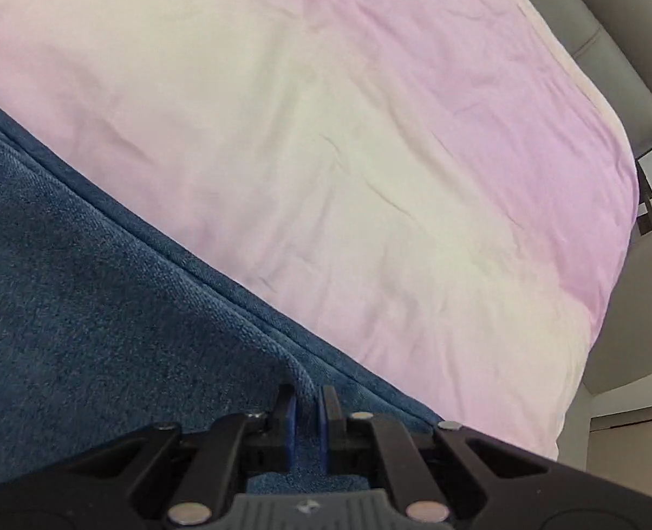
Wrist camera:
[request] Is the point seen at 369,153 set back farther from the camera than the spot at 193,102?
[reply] Yes.
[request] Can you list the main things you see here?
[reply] Blue fabric, pink and cream fabric, black gripper
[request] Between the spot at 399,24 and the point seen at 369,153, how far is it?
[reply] 19.3 centimetres.
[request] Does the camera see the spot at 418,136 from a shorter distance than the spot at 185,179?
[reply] No.
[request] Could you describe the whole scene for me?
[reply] A black two-jawed gripper is at the bottom, by the edge of a blue cloth with a stitched hem. Beyond it is a soft, wrinkled fabric in blended pink, cream and lilac, with smooth grey-beige surfaces on the right.
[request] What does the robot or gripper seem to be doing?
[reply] It seems to be handling a piece of blue fabric, with its jaws at the cloth's edge.
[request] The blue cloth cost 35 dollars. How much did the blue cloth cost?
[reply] The blue cloth cost 35 dollars.
